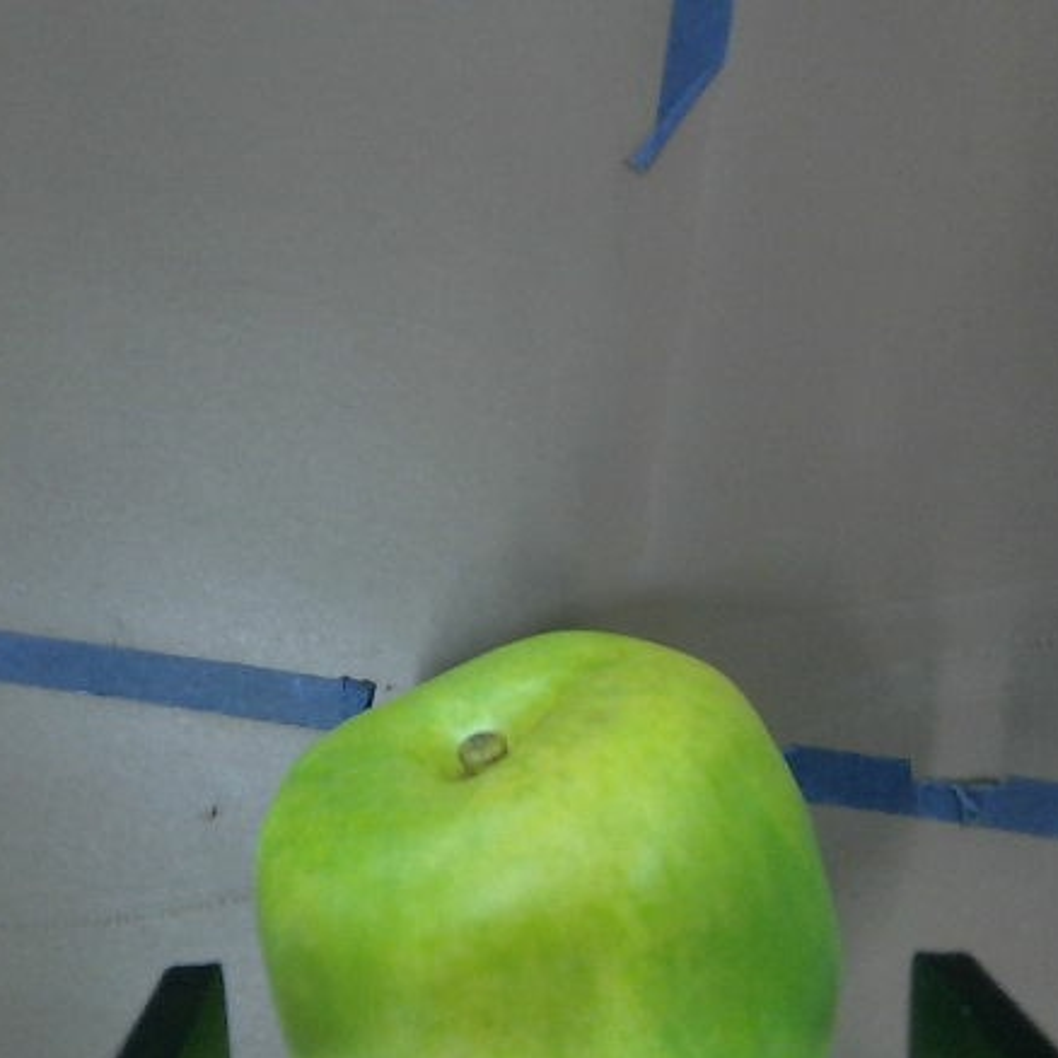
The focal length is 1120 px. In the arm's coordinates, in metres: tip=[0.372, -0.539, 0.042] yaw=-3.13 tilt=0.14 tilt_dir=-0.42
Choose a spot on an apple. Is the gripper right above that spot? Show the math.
Apple: at (551, 931)
Going straight down, the gripper lands at: (561, 984)
Offset right in the image ≈ 0.001 m
Offset up in the image ≈ 0.020 m
Image right, in the arm's axes = (cos(yaw), sin(yaw)) = (cos(-3.13), sin(-3.13)) = (-1.000, -0.012)
Image up, in the arm's axes = (-sin(yaw), cos(yaw)) = (0.012, -1.000)
Move = offset right × image right + offset up × image up = 0.001 × (-1.000, -0.012) + 0.020 × (0.012, -1.000) = (-0.001, -0.020) m
New position = tip + move = (0.372, -0.539) + (-0.001, -0.020) = (0.371, -0.559) m
Length of the move = √((-0.001)² + (-0.020)²) = 0.02002 m
Lined up (within 0.02 m)? 0.02002 ≥ 0.02, so no
